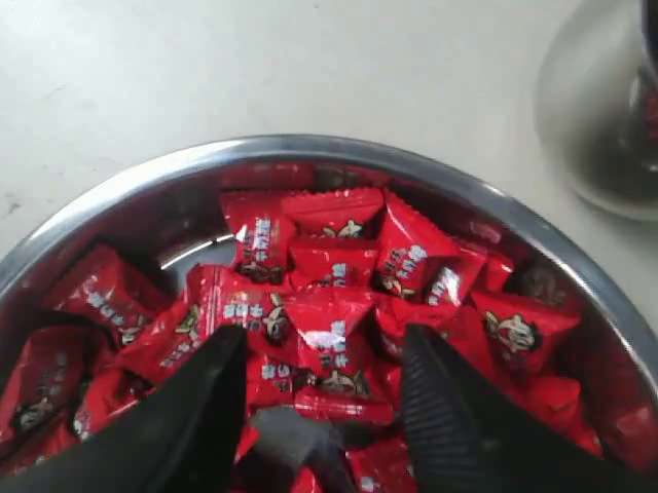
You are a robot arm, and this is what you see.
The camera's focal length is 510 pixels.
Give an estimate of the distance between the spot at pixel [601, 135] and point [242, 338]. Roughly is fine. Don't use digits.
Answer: Ten centimetres.
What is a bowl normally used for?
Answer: A bowl is normally used for holding or serving food.
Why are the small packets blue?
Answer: They aren't blue; the small packets are red.
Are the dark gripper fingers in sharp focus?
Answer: No, the dark fingers at the bottom look blurry.
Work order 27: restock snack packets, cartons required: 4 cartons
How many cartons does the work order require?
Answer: The work order requires 4 cartons.
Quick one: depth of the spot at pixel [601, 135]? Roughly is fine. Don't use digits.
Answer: Thirteen centimetres.
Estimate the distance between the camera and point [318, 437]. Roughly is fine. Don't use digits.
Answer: Seventeen centimetres.
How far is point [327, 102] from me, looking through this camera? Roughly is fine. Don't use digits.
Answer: Nineteen centimetres.
